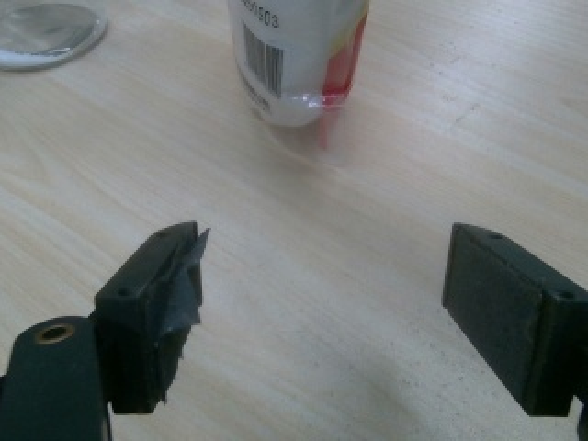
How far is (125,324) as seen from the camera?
0.208 ft

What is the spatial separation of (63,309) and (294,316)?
8.4 centimetres

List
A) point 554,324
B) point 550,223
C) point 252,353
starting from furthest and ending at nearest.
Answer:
point 550,223, point 252,353, point 554,324

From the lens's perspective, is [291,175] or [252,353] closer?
[252,353]

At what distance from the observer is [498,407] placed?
0.129 meters

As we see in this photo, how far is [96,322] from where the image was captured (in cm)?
6.4

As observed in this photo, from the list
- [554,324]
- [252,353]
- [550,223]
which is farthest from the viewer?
[550,223]

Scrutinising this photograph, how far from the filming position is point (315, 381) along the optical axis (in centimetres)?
13.2

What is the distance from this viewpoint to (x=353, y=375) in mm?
133

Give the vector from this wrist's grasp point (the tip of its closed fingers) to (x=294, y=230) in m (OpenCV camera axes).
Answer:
(-0.006, -0.002, 0.051)

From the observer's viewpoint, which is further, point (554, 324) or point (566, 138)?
point (566, 138)

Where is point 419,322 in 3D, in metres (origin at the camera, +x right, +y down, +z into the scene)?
(0.045, 0.036, 0.143)

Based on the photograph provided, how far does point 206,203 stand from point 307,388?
0.085 m

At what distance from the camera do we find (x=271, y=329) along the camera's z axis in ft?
0.462

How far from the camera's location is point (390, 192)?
0.578 feet

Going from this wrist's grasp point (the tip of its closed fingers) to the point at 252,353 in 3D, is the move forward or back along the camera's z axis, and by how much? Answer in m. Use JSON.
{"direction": "forward", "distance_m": 0.024}

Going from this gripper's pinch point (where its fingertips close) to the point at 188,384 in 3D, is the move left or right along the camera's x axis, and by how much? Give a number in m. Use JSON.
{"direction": "left", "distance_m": 0.041}

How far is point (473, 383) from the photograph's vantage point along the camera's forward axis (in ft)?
0.434

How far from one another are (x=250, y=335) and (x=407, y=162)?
4.16 inches

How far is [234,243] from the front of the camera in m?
0.160

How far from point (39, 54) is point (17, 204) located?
0.353 ft

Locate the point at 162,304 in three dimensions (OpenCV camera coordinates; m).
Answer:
(-0.023, 0.015, 0.070)

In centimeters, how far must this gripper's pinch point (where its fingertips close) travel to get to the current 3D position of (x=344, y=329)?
4.5

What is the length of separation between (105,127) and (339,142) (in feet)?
0.378

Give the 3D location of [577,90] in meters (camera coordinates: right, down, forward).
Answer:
(0.153, -0.070, 0.216)

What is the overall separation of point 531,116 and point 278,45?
0.143 m

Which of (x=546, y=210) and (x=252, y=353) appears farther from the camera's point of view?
(x=546, y=210)
